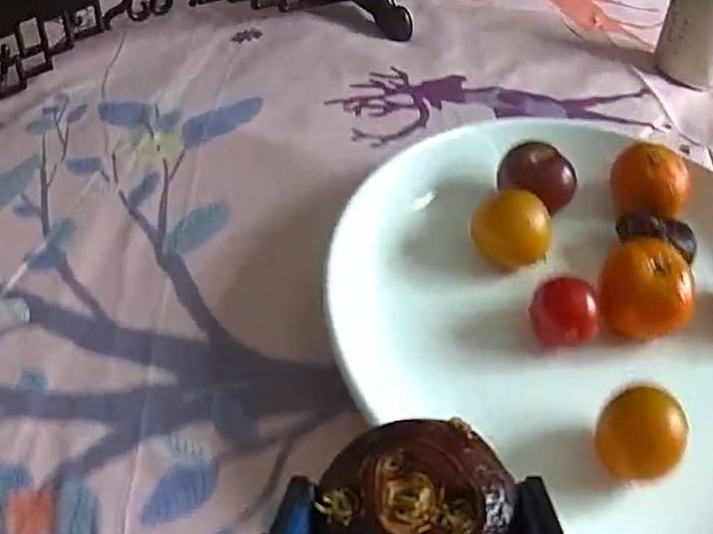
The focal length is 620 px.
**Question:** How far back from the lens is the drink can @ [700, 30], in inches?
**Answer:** Roughly 16.5 inches.

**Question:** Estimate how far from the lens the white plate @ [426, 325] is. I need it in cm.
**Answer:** Roughly 26.4 centimeters.

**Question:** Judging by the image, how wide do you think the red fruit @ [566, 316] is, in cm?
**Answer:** Roughly 2.9 centimeters.

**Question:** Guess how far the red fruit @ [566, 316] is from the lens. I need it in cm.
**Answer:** Roughly 24.5 centimeters.

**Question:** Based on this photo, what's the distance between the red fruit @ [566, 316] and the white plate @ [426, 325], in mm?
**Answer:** Roughly 59 millimeters.

